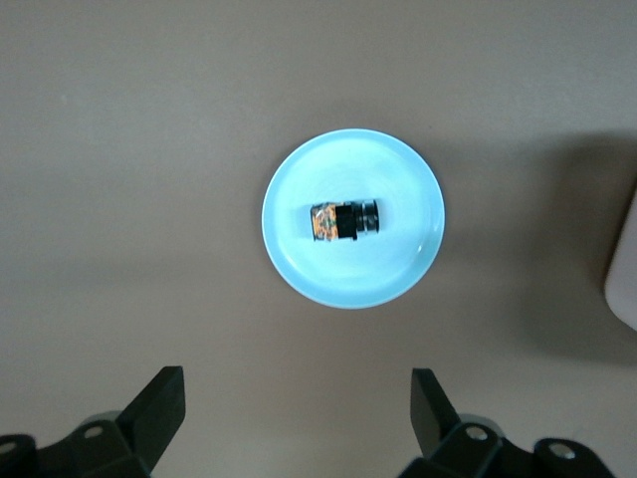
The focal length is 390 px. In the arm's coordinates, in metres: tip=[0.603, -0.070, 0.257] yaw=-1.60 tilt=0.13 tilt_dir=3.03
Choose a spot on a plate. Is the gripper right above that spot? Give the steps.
Plate: at (299, 265)
Where the gripper would land: (314, 248)
Offset right in the image: about -0.016 m
Offset up in the image: about -0.017 m
Image right, in the arm's axes = (cos(yaw), sin(yaw)) = (cos(-1.60), sin(-1.60)) = (-0.029, -1.000)
Image up, in the arm's axes = (-sin(yaw), cos(yaw)) = (1.000, -0.029)
Move = offset right * image right + offset up * image up = -0.016 * (-0.029, -1.000) + (-0.017) * (1.000, -0.029) = (-0.017, 0.016) m
Target = tip + move = (0.603, -0.070) + (-0.017, 0.016) = (0.586, -0.054) m
Length of the move = sqrt((-0.017)^2 + 0.016^2) = 0.023 m
Lined up (within 0.02 m)? 0.023 >= 0.02, so no
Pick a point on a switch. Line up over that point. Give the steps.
Switch: at (345, 220)
Where the gripper would land: (314, 248)
Offset right in the image: about 0.033 m
Offset up in the image: about 0.035 m
Image right, in the arm's axes = (cos(yaw), sin(yaw)) = (cos(-1.60), sin(-1.60)) = (-0.029, -1.000)
Image up, in the arm's axes = (-sin(yaw), cos(yaw)) = (1.000, -0.029)
Move = offset right * image right + offset up * image up = 0.033 * (-0.029, -1.000) + 0.035 * (1.000, -0.029) = (0.034, -0.034) m
Target = tip + move = (0.603, -0.070) + (0.034, -0.034) = (0.637, -0.104) m
Length of the move = sqrt(0.034^2 + (-0.034)^2) = 0.048 m
Lined up to begin with (within 0.02 m)? 0.048 >= 0.02, so no
